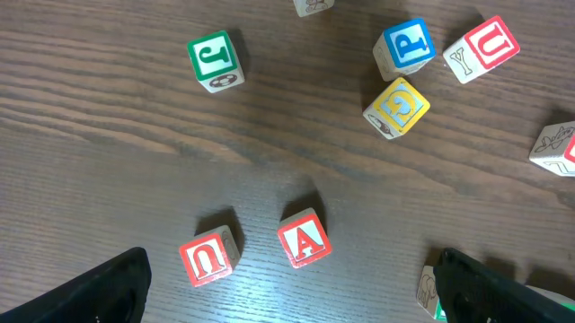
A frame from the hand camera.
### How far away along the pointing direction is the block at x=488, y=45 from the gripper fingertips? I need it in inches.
Around 5.8 inches forward.

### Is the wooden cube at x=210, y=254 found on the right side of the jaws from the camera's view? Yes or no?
no

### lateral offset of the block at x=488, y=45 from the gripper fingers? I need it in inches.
About 5.5 inches to the right, I think.

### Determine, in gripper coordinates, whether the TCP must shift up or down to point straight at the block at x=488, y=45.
In the gripper's frame, the vertical direction toward the block at x=488, y=45 is up.

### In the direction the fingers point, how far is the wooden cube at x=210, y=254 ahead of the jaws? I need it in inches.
The wooden cube at x=210, y=254: 3.2 inches.

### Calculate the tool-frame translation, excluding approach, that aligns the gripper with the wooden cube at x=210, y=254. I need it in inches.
The gripper should go 2.1 inches to the left and 2.9 inches down.

